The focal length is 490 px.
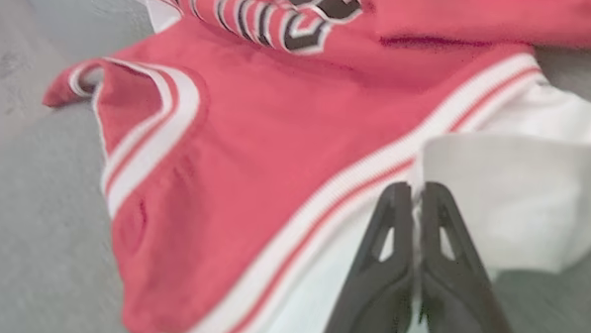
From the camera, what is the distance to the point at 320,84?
0.210 m

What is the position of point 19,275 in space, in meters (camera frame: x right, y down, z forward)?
(-0.107, 0.043, 0.220)

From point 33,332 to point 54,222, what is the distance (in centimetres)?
5.3

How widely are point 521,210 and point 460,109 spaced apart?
0.045 metres

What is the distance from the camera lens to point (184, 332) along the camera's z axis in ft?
0.510

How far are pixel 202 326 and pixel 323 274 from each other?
3.9cm

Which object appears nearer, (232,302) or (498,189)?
(498,189)

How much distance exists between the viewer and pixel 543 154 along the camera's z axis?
0.431 ft

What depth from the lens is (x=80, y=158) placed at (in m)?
0.262

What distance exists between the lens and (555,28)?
0.166 meters

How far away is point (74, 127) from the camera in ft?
0.936

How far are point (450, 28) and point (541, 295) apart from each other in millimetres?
101

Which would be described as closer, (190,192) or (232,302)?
(232,302)

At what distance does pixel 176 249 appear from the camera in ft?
0.577

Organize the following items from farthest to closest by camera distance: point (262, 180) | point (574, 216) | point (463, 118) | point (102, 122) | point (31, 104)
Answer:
point (31, 104) > point (102, 122) > point (262, 180) > point (463, 118) > point (574, 216)

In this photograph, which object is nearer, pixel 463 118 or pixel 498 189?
pixel 498 189

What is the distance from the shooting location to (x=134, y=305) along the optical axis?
16.4 cm

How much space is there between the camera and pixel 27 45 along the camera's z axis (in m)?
1.392

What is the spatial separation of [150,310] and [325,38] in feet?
0.388

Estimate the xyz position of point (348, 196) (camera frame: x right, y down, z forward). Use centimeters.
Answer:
(1.8, 1.0, 15.9)

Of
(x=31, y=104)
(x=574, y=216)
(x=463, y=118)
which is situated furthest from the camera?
(x=31, y=104)

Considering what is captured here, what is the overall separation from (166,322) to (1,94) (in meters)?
1.263

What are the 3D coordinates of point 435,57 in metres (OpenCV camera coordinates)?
(0.052, -0.041, 0.178)
